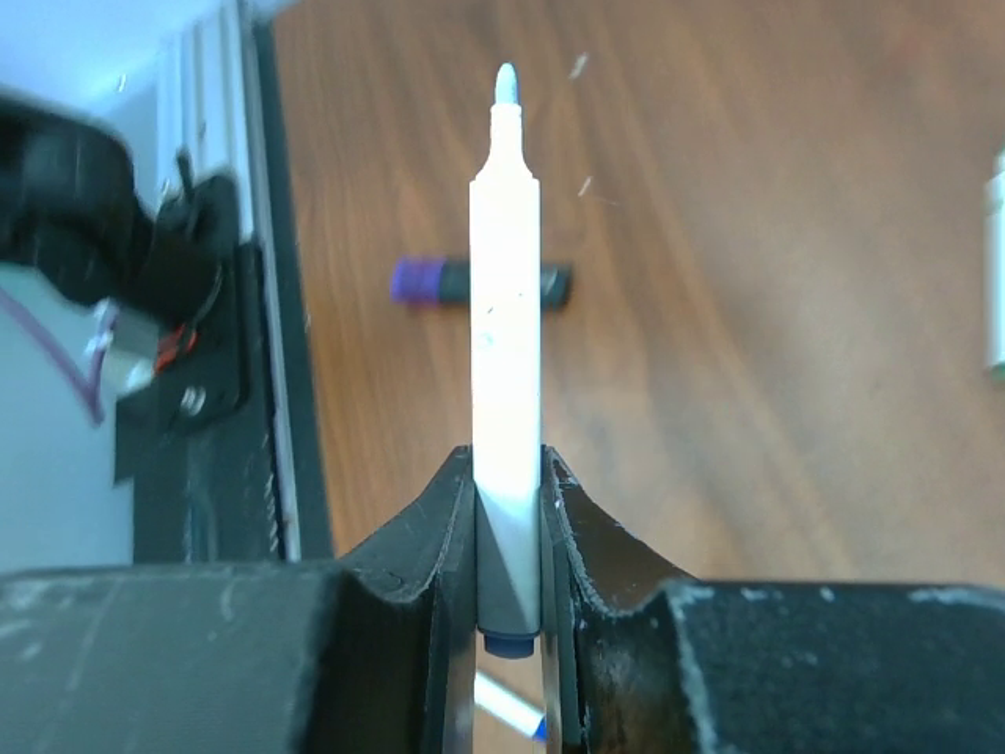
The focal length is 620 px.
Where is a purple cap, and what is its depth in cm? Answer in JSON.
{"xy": [416, 275], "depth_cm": 35.4}
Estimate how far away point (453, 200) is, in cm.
38.3
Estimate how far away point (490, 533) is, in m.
0.115
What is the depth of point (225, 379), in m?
0.394
